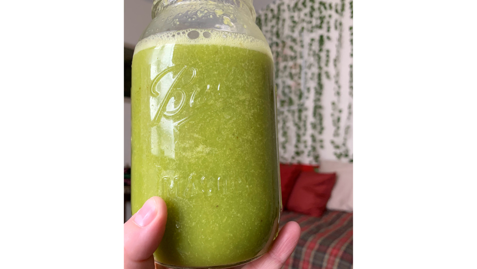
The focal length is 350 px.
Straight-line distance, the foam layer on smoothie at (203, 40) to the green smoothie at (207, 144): 65 mm.
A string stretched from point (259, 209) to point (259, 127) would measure 53 mm.
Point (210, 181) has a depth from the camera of 216 mm.
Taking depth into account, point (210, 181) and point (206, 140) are 25 mm apart.
